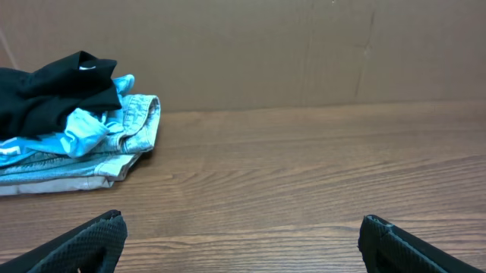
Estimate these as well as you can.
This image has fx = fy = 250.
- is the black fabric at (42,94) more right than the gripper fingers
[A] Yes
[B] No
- B
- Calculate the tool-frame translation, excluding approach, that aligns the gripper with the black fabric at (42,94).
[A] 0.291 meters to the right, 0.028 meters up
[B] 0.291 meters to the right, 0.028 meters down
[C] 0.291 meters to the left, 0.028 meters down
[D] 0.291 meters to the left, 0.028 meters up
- C
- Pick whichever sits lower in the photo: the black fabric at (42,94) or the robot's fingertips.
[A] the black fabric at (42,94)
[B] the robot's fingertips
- B
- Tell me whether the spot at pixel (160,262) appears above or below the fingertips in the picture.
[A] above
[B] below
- B
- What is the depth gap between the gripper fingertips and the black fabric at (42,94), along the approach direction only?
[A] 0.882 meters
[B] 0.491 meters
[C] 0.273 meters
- C
